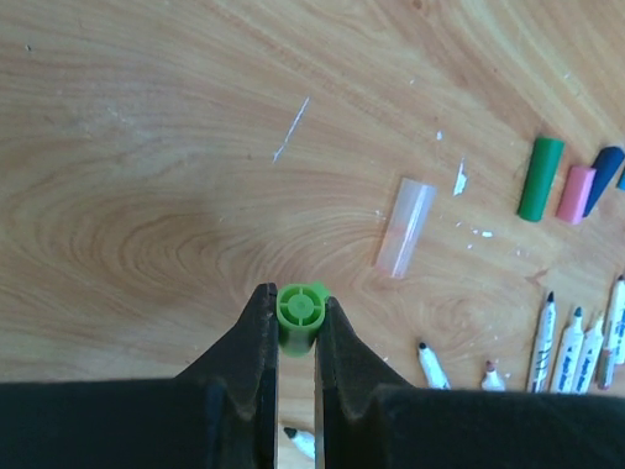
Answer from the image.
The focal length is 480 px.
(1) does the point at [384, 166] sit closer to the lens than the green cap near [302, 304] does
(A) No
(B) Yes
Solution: (A)
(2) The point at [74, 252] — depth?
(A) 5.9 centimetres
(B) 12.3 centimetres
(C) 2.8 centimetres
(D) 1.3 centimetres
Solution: (B)
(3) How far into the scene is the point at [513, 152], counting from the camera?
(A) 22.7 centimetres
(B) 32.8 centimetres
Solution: (A)
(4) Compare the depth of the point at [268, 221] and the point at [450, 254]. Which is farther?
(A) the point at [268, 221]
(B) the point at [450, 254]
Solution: (B)
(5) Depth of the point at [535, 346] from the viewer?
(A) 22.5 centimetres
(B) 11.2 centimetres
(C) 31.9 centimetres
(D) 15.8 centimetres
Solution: (C)
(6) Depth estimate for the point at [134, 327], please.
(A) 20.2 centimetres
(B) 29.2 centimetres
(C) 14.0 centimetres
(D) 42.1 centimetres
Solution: (C)
